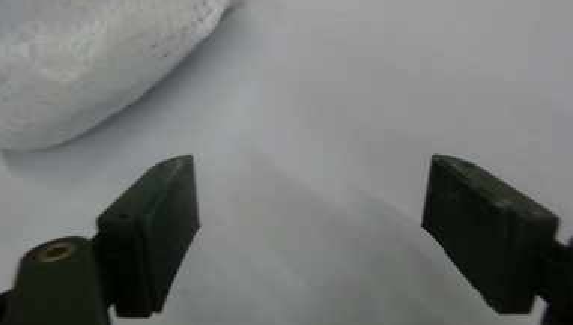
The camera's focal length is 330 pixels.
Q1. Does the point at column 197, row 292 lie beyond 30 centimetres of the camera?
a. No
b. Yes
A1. a

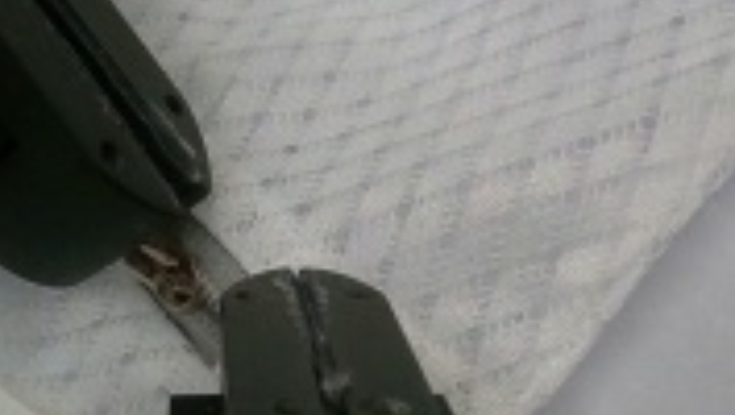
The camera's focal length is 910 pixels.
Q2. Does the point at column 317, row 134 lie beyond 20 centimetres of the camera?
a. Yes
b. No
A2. b

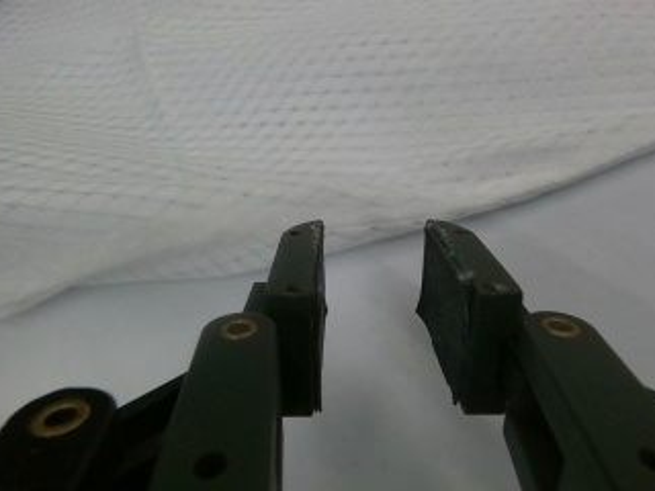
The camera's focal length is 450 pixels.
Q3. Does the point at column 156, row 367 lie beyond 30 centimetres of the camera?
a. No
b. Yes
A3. a

